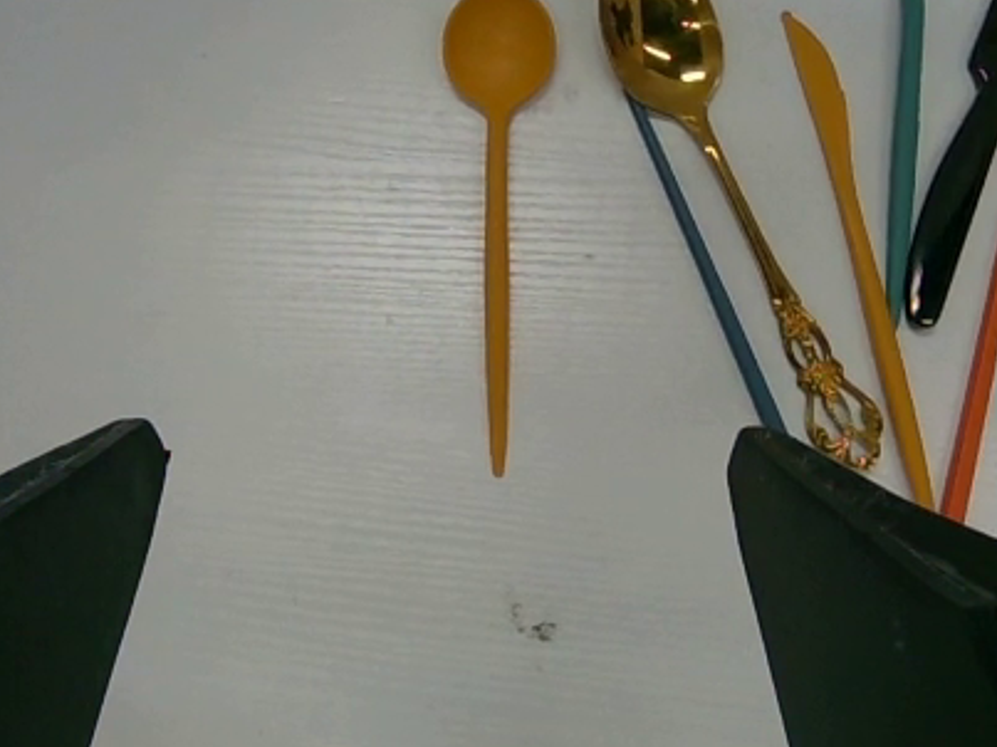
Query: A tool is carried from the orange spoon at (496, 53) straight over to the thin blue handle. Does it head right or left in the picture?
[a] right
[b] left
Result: [a]
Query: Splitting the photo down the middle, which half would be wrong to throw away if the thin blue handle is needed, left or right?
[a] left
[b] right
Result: [b]
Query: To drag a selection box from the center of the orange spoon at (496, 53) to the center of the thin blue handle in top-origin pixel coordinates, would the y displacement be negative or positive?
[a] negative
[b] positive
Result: [b]
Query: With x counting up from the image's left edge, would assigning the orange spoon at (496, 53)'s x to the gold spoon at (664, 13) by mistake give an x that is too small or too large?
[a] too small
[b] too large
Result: [a]
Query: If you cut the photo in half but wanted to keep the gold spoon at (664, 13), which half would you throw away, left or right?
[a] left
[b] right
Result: [a]
